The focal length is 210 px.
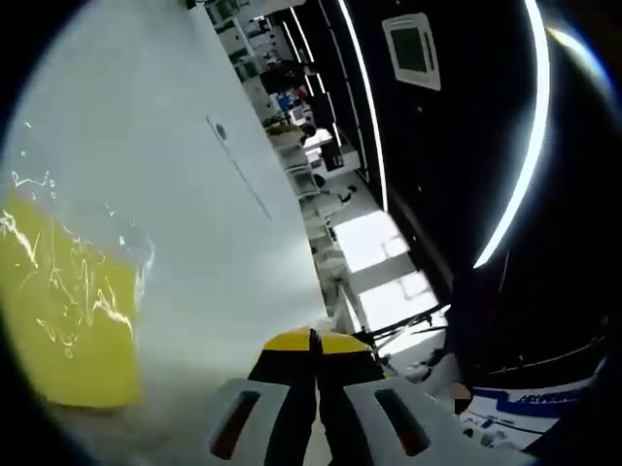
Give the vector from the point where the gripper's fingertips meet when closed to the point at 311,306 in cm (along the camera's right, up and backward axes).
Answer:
(-0.6, -16.3, -45.1)

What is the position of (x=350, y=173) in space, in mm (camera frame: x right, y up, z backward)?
(1310, 2180, -7207)

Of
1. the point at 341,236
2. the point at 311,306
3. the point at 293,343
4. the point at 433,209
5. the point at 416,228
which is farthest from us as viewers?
the point at 341,236

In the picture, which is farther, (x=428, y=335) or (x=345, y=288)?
(x=345, y=288)

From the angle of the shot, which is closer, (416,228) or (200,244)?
(200,244)

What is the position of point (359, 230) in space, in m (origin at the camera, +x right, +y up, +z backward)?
(1.278, 0.073, -5.795)

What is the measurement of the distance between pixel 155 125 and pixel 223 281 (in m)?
0.200

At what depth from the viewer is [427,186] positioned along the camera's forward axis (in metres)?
3.451

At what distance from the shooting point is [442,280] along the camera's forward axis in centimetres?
379.6

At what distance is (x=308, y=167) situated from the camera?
107.76 inches

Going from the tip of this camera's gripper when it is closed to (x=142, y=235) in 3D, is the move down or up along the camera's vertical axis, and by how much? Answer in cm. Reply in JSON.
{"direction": "up", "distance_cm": 4.9}

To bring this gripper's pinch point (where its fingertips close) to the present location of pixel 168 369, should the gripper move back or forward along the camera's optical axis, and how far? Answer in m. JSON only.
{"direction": "back", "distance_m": 0.031}

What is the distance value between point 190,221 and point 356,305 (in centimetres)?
480.3

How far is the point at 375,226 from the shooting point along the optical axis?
5761 mm

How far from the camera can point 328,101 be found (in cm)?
279.6

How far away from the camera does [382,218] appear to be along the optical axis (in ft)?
19.212

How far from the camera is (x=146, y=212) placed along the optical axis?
13.1 cm

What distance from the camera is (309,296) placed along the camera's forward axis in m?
0.605

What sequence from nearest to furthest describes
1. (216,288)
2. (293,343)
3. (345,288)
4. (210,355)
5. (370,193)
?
(293,343) < (210,355) < (216,288) < (345,288) < (370,193)

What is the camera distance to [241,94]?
2.042 feet

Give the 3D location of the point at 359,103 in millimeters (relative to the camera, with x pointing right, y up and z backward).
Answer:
(1180, 3425, -4564)

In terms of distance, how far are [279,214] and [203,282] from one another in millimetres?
449

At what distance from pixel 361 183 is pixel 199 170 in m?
6.988

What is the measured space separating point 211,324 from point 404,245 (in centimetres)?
568.1

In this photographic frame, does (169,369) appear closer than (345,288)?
Yes

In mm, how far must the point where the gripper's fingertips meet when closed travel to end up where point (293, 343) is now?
35

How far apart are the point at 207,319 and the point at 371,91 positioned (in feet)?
14.580
